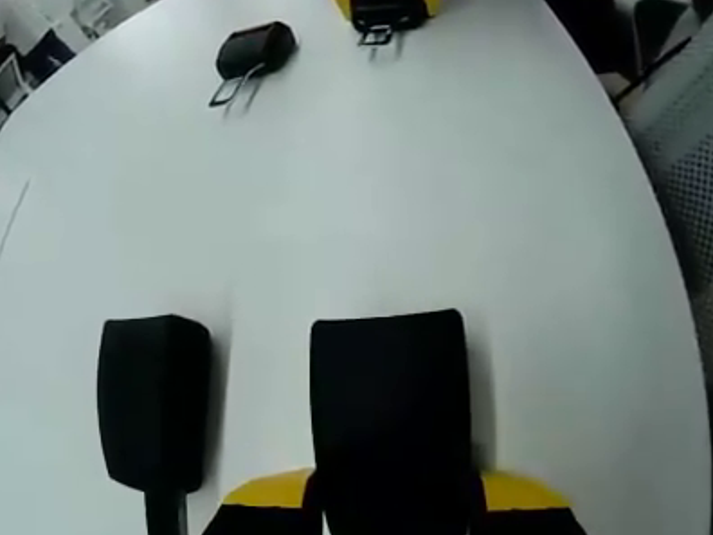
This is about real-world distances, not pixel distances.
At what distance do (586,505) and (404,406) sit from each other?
8.1 cm

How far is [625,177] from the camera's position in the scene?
5.77 inches

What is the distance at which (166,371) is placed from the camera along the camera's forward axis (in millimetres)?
130

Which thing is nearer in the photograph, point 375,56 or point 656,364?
point 656,364

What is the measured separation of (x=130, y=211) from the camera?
8.57 inches

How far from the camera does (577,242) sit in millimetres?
140

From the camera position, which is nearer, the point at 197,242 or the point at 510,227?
the point at 510,227

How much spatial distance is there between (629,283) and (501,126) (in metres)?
0.099

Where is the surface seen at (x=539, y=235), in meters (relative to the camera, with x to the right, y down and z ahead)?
(0.075, -0.014, 0.145)

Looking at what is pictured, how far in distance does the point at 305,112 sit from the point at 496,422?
0.621 feet

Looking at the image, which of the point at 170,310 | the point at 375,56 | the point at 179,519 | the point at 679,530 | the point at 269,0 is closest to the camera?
the point at 679,530

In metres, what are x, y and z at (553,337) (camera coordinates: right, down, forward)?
(0.073, 0.026, 0.127)

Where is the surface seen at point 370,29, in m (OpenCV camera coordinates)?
(0.006, -0.170, 0.236)

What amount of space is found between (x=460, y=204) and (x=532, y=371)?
77 millimetres

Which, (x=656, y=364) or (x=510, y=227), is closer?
(x=656, y=364)

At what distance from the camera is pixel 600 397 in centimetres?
11.3

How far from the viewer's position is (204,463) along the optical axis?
138 millimetres

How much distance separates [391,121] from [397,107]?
1.2cm

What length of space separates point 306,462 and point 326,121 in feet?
0.559

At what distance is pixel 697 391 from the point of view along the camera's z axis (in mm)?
100

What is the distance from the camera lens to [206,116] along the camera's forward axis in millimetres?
239

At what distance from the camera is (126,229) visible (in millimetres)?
211

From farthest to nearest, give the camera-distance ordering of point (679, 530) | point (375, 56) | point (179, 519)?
point (375, 56), point (179, 519), point (679, 530)
